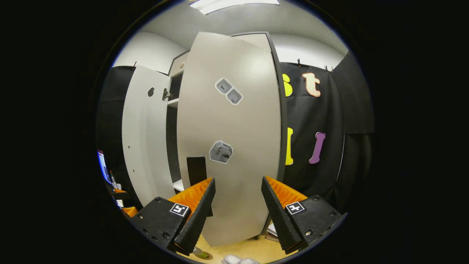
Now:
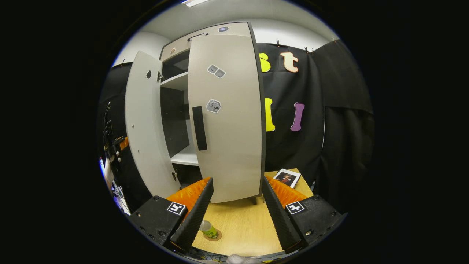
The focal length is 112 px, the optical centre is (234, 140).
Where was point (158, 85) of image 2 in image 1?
[163, 104]
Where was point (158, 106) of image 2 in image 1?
[165, 127]
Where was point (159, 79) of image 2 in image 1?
[166, 97]
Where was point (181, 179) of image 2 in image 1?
hidden
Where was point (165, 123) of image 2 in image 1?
[171, 147]
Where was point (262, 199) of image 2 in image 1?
[263, 235]
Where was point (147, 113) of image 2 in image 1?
[151, 134]
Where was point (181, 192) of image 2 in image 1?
on the gripper
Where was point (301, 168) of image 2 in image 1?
hidden
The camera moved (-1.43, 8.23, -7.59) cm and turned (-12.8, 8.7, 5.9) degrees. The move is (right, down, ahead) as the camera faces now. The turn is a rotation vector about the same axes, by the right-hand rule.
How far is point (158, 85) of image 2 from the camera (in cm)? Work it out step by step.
In image 1: (163, 104)
Lens distortion: too large to triangulate
Depth by eye ~ 42.7 cm
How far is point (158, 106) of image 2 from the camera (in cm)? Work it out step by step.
In image 1: (165, 127)
Lens distortion: too large to triangulate
Depth by eye ~ 48.3 cm
